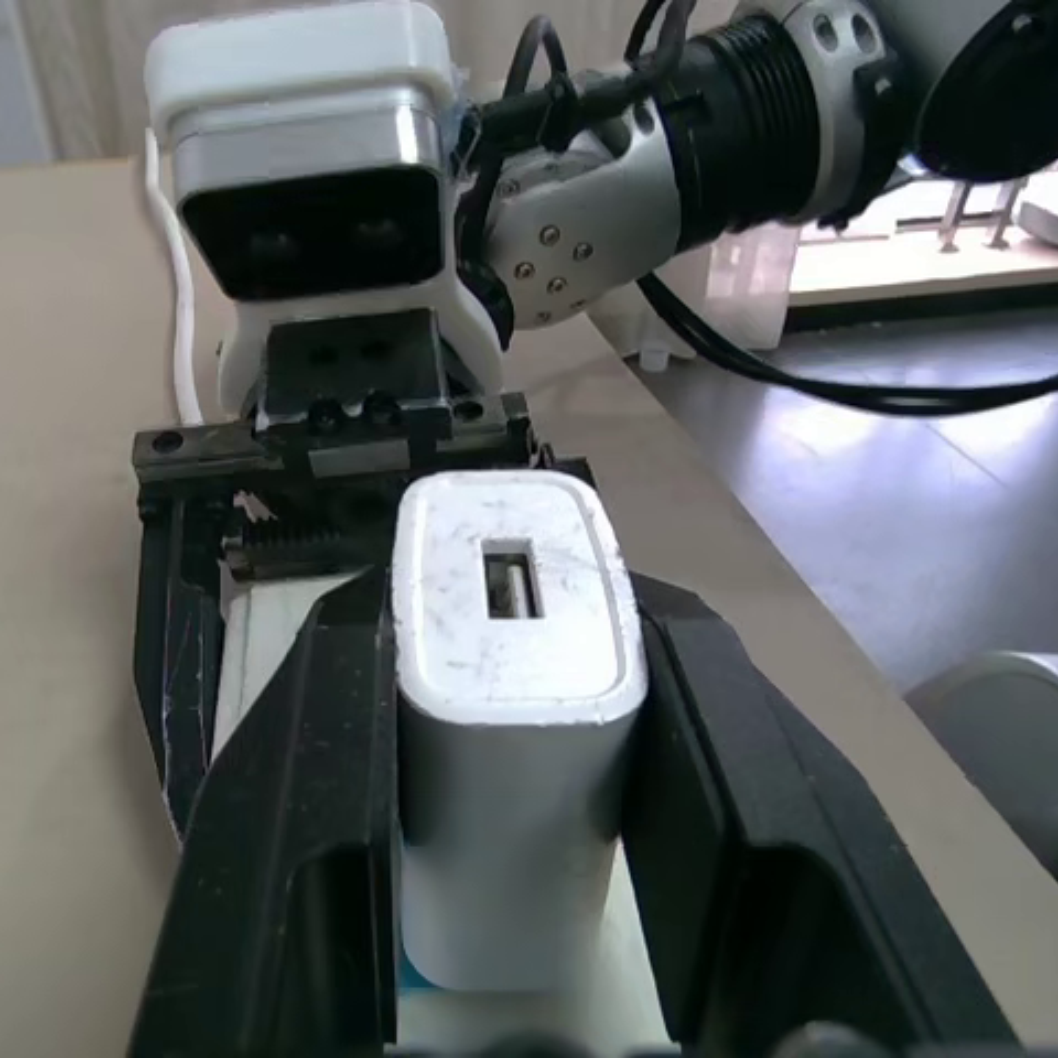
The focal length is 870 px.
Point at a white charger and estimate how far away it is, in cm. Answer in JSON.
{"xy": [514, 726], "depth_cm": 7.4}
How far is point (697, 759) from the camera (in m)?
0.067
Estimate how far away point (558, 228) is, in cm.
23.7
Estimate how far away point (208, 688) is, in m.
0.155
